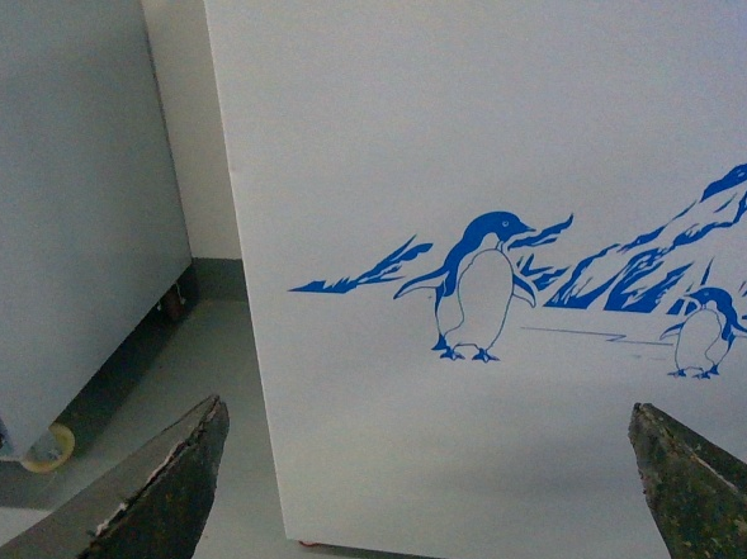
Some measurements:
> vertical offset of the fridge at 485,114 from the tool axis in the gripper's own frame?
Up 1.9cm.
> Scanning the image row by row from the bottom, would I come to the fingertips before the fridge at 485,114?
Yes.
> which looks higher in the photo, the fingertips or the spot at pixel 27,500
The fingertips.
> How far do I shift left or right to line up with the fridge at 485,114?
Right 5.5cm.
